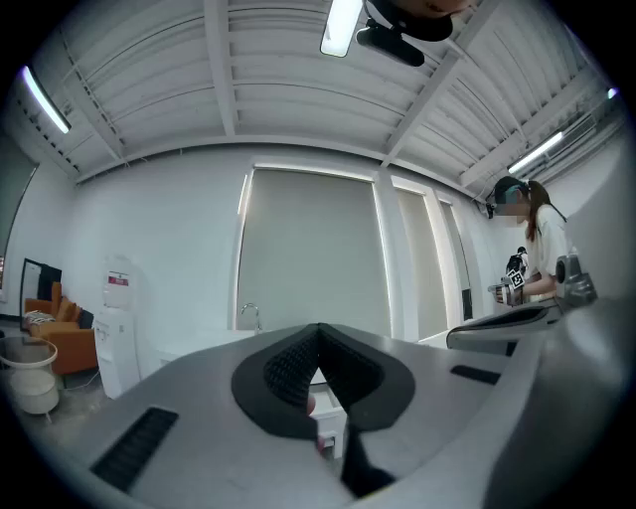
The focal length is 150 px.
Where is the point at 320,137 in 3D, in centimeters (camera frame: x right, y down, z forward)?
(3.8, -130.3, 144.9)

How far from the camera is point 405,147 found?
5.141 feet

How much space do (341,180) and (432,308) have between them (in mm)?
1977

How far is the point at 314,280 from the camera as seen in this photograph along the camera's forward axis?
137.4 centimetres

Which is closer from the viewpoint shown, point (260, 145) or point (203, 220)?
point (203, 220)

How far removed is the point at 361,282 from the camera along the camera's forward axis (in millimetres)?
1454

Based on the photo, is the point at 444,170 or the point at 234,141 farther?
the point at 444,170

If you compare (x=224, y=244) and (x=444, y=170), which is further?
(x=444, y=170)

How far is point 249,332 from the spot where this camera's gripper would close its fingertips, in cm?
118.6

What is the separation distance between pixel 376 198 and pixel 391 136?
2.679 ft

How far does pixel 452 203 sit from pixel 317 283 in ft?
9.36

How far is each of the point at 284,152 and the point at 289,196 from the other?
0.55 m

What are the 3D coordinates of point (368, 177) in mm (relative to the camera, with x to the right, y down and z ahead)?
(673, -998, 1802)

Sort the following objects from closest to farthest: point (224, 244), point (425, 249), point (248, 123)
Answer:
point (224, 244), point (248, 123), point (425, 249)

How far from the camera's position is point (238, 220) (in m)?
1.25

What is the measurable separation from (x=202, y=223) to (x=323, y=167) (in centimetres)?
145.0

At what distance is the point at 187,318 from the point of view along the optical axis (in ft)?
3.05

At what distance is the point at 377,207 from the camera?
5.720 ft

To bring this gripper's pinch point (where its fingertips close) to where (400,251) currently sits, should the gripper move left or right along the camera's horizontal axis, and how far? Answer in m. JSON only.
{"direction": "right", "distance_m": 0.879}

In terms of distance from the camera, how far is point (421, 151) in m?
1.58

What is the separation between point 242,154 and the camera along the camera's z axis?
1424 mm

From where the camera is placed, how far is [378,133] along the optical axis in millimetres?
1451

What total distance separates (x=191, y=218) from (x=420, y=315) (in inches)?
103.49

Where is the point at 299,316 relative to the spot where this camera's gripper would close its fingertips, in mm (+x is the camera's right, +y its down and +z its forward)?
(-163, 513, 1159)

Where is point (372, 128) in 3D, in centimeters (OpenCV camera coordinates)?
(64.2, -145.2, 139.6)

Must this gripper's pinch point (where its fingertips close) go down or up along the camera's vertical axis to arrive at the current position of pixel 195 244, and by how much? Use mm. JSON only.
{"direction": "up", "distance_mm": 131}

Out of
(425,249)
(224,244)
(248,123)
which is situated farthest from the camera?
(425,249)
